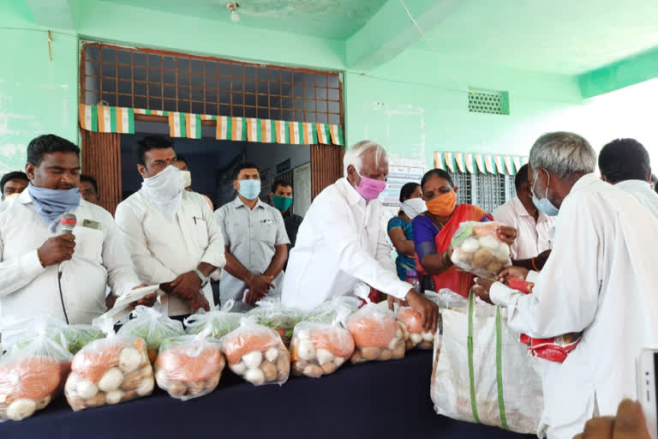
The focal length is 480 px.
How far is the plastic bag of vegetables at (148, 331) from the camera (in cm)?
160.2
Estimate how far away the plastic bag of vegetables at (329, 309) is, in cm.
187.4
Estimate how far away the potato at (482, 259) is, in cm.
196.3
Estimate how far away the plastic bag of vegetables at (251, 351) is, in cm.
155.3
